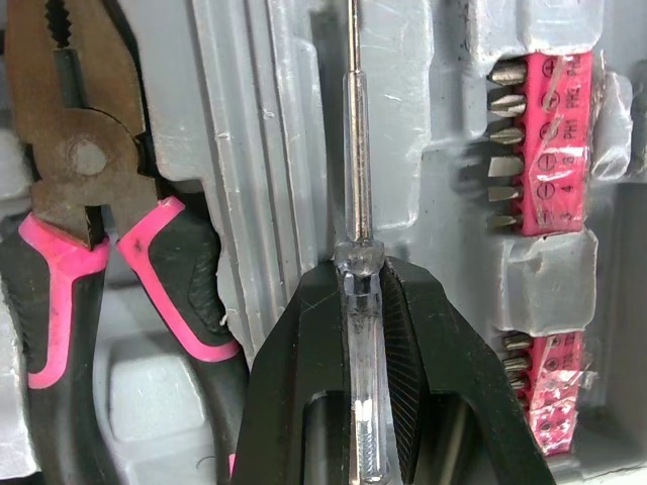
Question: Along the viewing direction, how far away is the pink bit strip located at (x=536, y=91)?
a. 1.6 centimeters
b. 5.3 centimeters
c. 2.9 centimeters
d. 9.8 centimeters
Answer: d.

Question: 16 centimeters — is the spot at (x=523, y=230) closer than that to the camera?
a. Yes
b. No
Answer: a.

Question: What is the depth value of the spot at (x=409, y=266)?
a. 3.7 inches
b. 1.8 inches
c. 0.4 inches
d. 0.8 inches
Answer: a.

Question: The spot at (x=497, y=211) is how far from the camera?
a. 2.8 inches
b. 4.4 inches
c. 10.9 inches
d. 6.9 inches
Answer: b.

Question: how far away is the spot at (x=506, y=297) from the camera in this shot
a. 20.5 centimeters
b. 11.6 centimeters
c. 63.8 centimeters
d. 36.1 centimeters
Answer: b.

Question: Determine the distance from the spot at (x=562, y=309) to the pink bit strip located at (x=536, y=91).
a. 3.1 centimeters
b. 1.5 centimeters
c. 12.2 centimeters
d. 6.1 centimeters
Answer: d.

